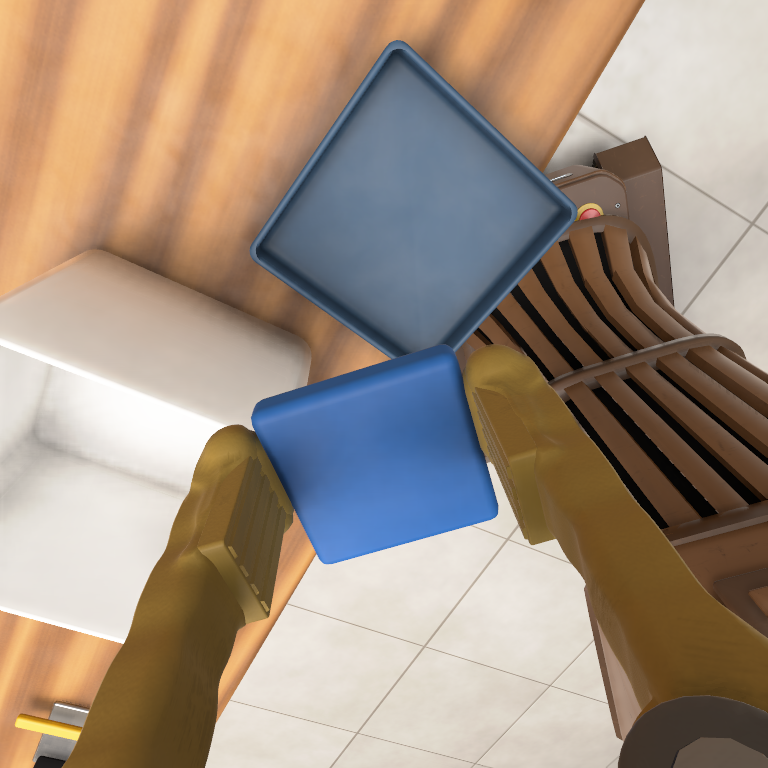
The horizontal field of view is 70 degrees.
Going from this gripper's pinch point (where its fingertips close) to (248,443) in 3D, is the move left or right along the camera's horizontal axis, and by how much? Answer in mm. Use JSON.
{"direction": "left", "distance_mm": 29}

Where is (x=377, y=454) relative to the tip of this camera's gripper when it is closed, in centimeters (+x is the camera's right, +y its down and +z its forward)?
(0.1, 0.3, -0.5)

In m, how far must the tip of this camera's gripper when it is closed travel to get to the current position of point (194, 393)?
0.149

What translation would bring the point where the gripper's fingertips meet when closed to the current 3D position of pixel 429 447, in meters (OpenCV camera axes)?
(0.013, 0.001, -0.005)

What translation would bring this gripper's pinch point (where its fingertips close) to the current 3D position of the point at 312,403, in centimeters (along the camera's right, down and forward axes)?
(-1.4, -0.9, -1.2)

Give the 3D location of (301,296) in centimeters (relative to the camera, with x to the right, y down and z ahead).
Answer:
(-5.5, -5.9, 36.6)

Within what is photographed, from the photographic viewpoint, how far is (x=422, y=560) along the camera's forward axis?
1445 millimetres

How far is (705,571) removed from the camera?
0.369 metres

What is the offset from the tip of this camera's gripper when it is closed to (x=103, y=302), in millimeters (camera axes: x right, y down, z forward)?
(-145, -57, 152)

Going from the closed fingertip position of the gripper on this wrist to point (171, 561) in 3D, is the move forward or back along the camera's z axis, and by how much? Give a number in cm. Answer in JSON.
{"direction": "back", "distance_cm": 3.3}

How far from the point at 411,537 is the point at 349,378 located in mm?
47

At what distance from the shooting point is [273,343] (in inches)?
13.52

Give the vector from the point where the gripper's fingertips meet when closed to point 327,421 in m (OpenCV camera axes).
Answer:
(-0.010, -0.005, -0.010)

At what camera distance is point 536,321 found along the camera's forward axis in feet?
2.704

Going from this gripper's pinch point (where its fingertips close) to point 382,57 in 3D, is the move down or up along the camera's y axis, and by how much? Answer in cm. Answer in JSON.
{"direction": "up", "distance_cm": 18.5}

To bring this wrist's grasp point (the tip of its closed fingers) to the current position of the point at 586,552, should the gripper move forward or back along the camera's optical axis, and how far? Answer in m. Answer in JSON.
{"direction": "back", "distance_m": 0.058}

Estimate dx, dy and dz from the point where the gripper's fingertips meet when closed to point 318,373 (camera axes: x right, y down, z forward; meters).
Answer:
(-0.044, -0.021, 0.257)

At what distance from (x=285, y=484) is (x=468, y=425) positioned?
0.046 metres

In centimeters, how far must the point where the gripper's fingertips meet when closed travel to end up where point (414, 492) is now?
1.7

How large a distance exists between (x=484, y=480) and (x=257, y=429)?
0.057 m
